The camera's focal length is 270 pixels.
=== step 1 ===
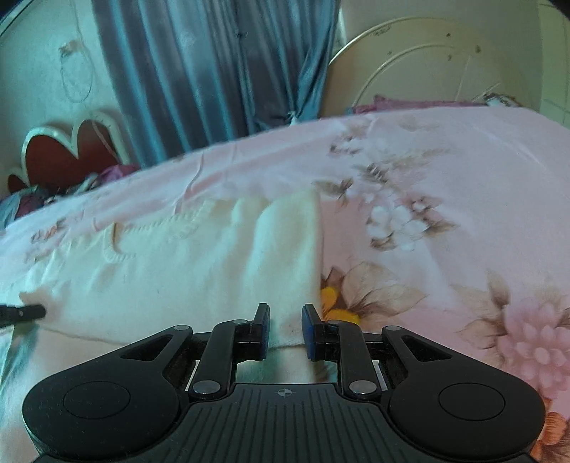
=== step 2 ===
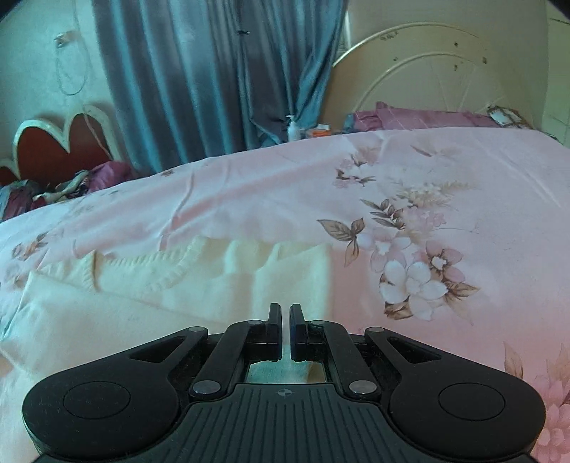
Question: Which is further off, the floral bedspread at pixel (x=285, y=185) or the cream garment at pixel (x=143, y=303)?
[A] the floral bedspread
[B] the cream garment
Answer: A

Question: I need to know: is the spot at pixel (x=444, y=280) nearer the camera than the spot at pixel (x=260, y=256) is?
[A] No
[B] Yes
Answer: B

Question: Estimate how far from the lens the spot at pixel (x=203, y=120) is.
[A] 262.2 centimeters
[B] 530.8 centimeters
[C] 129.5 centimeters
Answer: C

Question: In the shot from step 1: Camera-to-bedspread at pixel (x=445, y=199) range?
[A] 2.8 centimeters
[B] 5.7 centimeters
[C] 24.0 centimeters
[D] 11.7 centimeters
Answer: C

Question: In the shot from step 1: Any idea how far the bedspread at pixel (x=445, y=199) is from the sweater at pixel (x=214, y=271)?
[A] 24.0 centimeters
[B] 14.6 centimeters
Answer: A

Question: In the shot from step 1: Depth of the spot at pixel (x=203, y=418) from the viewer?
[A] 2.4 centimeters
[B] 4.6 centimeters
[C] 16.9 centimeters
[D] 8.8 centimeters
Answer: B

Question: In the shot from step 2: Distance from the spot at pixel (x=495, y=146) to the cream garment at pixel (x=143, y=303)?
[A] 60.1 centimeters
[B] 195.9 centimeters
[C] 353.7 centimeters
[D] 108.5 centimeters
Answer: A

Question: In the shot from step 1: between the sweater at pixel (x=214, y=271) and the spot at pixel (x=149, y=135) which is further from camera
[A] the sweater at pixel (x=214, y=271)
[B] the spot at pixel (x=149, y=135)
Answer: B

